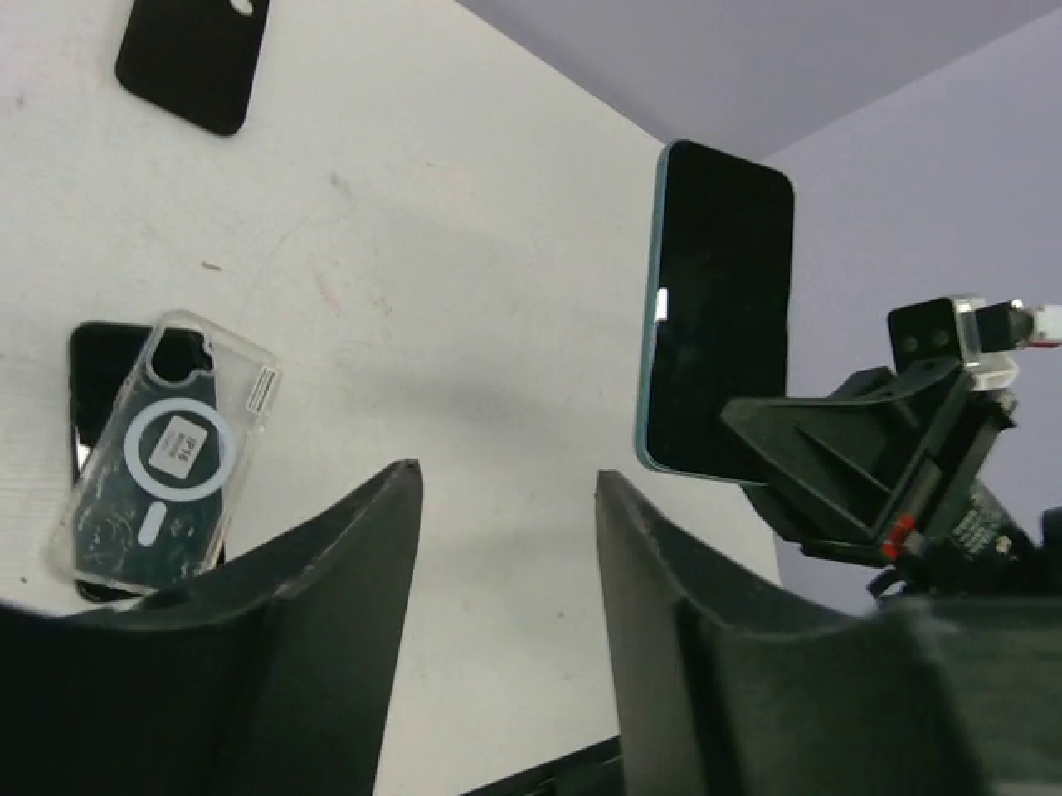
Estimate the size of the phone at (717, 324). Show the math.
Actual span ≈ 14.2 cm
Edge pixels: (704, 476), (732, 156)
Span in pixels = √((732 − 704)² + (476 − 156)²) = 321 px
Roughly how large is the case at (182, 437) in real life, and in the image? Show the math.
Actual span ≈ 15.9 cm
Edge pixels: (117, 588), (229, 331)
Span in pixels = √((229 − 117)² + (588 − 331)²) = 280 px
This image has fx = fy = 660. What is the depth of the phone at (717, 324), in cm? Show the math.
Depth = focal length × actual span / span in pixels = 660 × 14.2 / 321 = 29.2 cm
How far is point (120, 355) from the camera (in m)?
0.351
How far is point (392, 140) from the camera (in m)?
0.538
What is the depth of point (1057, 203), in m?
0.717
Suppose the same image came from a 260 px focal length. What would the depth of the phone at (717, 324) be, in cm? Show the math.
Depth = focal length × actual span / span in pixels = 260 × 14.2 / 321 = 11.5 cm
